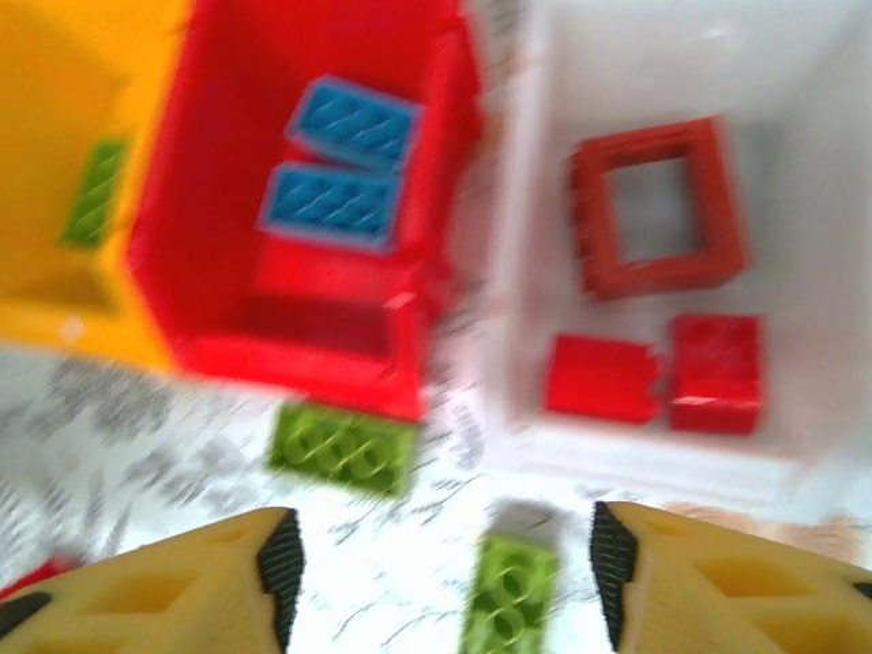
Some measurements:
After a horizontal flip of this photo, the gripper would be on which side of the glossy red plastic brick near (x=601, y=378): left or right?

right

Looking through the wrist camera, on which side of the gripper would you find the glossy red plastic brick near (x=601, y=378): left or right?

right

